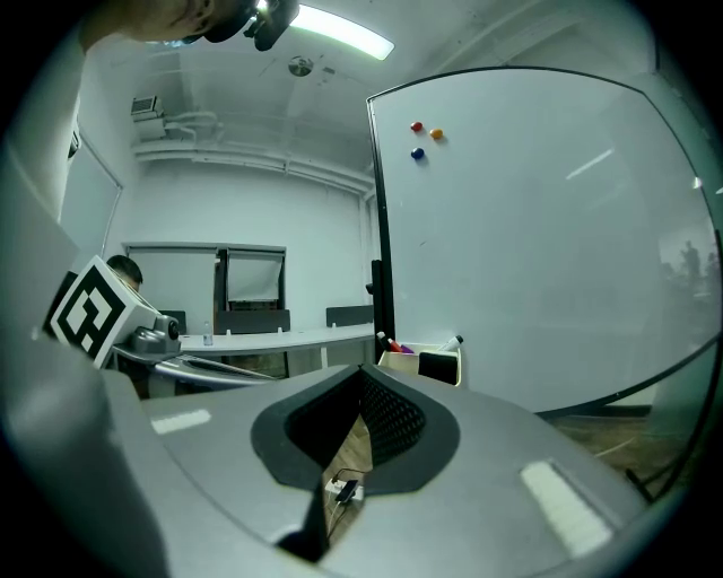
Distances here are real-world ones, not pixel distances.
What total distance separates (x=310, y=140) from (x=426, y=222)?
104.86 inches

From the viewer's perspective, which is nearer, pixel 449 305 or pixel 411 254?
pixel 449 305

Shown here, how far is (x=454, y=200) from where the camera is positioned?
278 mm

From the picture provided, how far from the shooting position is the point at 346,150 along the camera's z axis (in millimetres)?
2205

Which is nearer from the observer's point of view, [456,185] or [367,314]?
[456,185]

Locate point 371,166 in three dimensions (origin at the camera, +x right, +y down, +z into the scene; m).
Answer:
(0.129, -1.770, 2.251)

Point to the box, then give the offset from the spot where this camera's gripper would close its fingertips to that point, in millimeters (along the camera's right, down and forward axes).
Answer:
[401, 361], offset (70, 72, 152)

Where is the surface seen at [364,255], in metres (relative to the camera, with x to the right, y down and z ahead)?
(0.028, -0.430, 2.493)

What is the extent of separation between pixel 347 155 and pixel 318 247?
1525 millimetres

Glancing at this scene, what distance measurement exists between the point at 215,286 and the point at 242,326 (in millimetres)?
634

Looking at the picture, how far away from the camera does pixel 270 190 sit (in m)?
1.882

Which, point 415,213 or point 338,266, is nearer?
point 415,213

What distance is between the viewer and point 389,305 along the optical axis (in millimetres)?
329

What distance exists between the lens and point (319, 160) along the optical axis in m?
1.845

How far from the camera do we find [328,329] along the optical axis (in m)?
2.007

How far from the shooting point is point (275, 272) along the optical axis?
2.075 meters

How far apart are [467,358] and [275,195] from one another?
2.462 meters

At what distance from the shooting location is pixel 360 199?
252.8 centimetres
